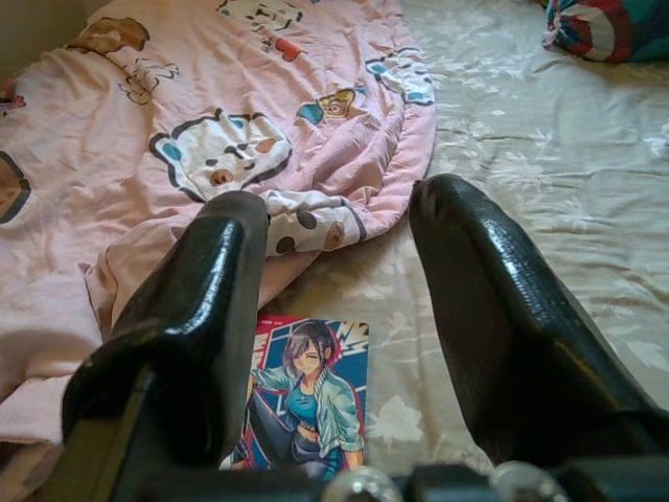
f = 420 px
1. What's the distance from my viewpoint to the point at (100,143)? (in cm) Number only.
56.2
2. What distance is the point at (425,156) from the camera at? (in cm) Number only.
59.6
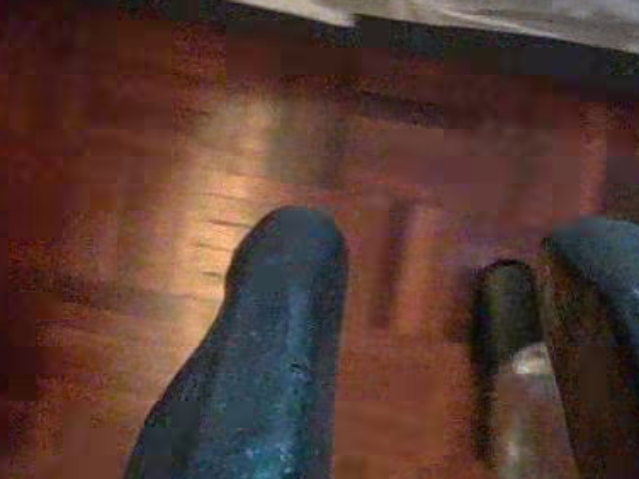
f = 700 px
3. What's the distance from my viewpoint to the point at (391,247)? (in cm) Number only.
66.0
4. What distance is the point at (587,248) from the camera at? (in cm) Number only.
8.4
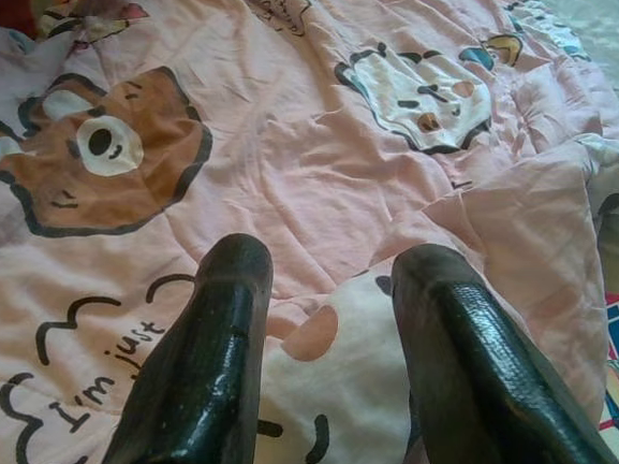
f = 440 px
5. What's the distance from my viewpoint to the point at (237,202)? (in cm) Number only.
33.3
6. What distance is the point at (42,86) from the camera at? (in cm) Number only.
38.4
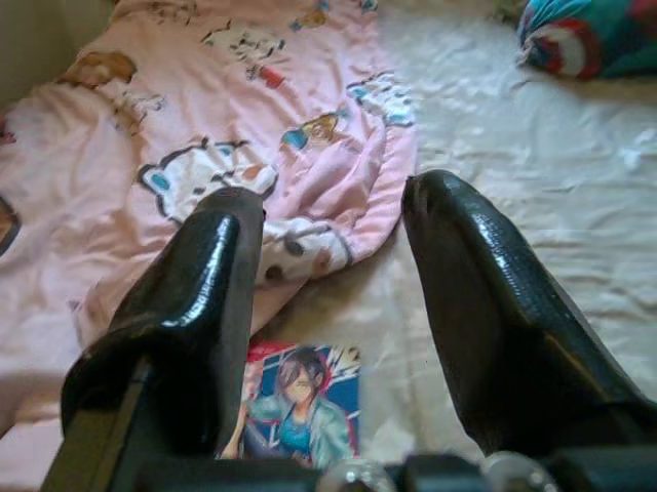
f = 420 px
7. What's the distance from my viewpoint to the point at (91,396)? (in cm) Number only.
6.1
8. What distance is the point at (527,117) from the camera at? (in cm) Number only.
75.2
